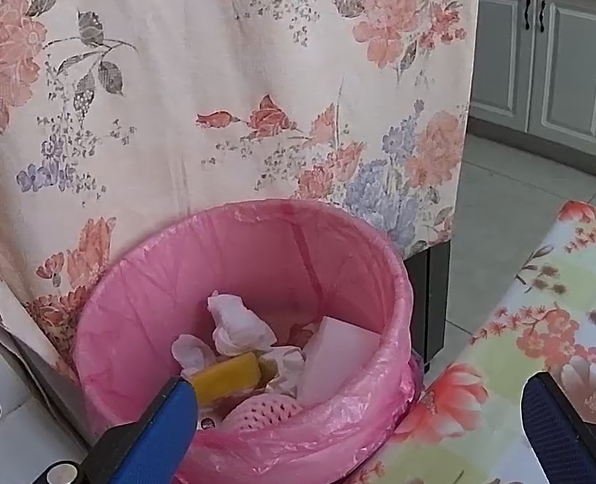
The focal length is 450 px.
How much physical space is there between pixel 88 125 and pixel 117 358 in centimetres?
18.7

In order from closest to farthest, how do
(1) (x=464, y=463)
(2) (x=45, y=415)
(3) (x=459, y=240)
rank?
(1) (x=464, y=463)
(2) (x=45, y=415)
(3) (x=459, y=240)

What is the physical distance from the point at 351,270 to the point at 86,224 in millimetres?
224

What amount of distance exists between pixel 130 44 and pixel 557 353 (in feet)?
1.37

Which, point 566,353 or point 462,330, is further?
point 462,330

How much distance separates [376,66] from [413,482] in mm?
439

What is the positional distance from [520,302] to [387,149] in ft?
0.96

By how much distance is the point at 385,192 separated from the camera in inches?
23.39

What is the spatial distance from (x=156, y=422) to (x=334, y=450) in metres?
0.16

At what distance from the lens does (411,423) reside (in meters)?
0.28

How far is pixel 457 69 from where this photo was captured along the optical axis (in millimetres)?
586

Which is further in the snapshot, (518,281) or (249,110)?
(249,110)

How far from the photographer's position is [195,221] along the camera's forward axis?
0.39 m

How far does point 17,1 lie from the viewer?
0.769ft

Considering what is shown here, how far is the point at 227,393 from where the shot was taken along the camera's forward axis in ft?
1.18

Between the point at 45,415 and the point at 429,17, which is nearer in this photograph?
the point at 45,415

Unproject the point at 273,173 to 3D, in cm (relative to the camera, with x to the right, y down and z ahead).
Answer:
(-2.6, -7.1, 46.5)

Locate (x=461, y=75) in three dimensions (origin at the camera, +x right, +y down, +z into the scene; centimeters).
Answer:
(22.9, -24.4, 59.5)

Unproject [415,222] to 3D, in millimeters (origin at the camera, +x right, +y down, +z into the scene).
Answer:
(176, -30, 667)

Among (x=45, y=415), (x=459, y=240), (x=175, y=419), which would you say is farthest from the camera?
(x=459, y=240)

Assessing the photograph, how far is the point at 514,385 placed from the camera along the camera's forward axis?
286 millimetres

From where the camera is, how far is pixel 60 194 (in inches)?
12.18

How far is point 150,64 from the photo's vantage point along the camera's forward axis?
34.6cm
